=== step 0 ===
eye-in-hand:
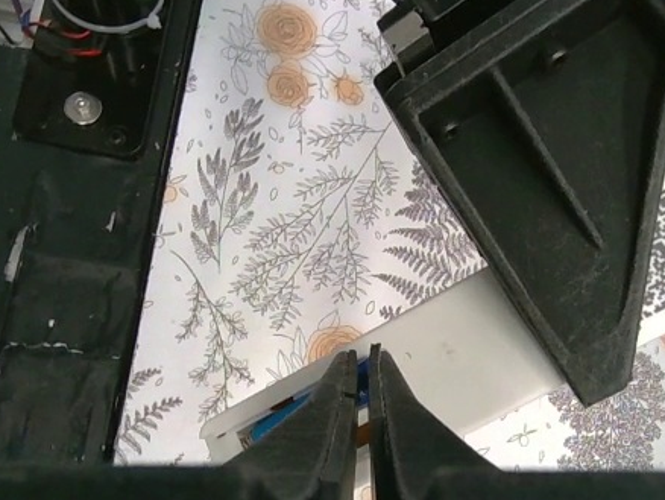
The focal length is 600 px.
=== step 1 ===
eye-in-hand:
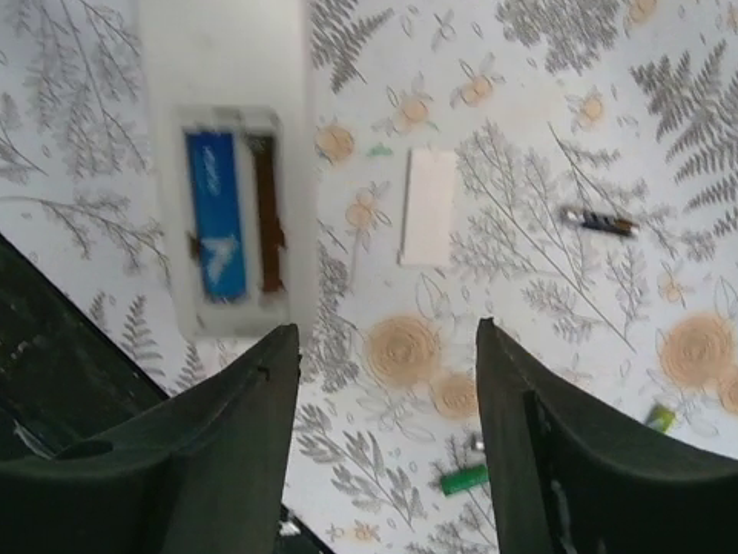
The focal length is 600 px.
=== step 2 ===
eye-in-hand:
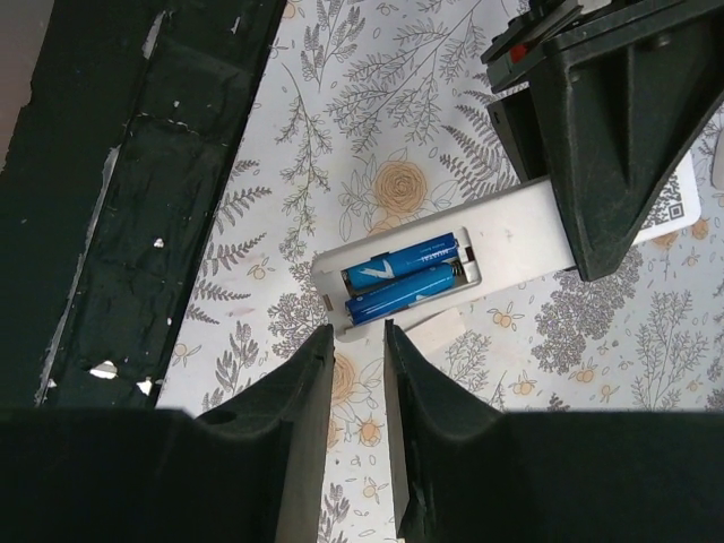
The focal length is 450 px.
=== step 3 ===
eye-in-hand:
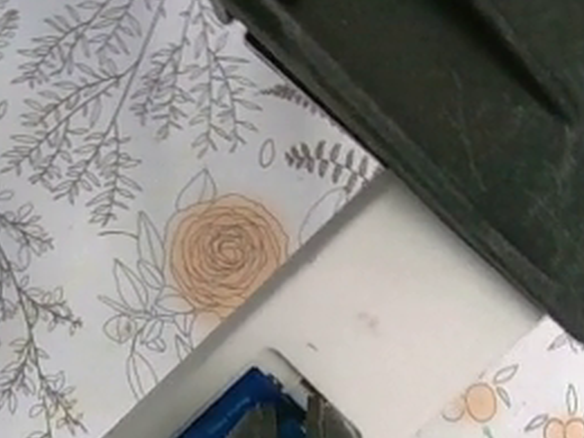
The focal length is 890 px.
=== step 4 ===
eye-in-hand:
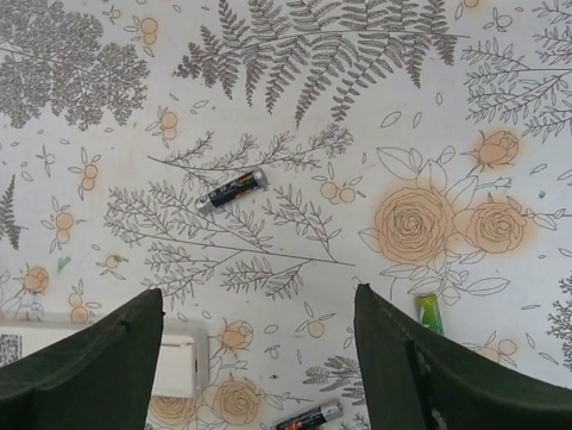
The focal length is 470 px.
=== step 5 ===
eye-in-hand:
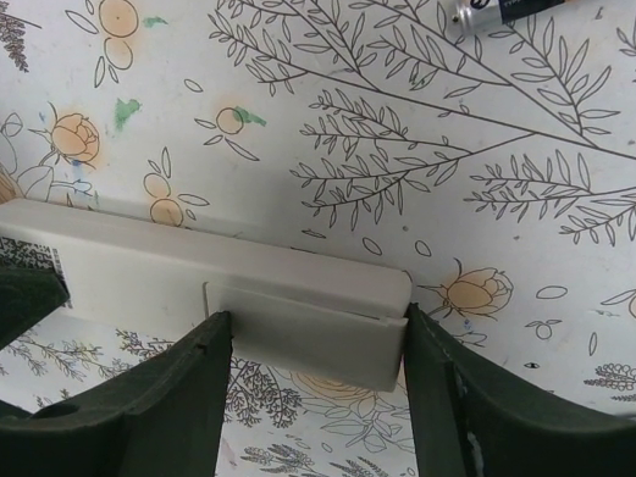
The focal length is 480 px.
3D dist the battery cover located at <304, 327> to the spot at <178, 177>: 6.4 cm
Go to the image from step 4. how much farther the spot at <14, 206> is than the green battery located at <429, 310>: 6.2 cm
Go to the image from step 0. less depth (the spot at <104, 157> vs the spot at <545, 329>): the spot at <545, 329>
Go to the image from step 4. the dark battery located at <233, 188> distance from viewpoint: 26.1 cm
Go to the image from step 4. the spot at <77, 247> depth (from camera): 29.0 cm
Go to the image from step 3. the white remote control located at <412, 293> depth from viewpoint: 14.4 cm
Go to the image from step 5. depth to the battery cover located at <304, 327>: 14.1 cm
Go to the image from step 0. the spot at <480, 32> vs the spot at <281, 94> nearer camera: the spot at <480, 32>
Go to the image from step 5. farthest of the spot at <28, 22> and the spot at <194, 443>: the spot at <28, 22>
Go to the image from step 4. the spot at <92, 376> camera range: 8.5 cm
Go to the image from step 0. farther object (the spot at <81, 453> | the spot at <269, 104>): the spot at <269, 104>
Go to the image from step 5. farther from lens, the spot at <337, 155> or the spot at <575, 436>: the spot at <337, 155>
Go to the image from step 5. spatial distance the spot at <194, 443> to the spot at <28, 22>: 13.6 cm
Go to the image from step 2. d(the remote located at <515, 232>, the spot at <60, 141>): 27.0 cm
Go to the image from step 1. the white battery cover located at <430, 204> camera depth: 31.3 cm
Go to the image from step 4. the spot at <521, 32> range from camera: 24.5 cm
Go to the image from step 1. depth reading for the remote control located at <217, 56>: 12.6 cm
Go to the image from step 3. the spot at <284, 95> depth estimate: 29.6 cm
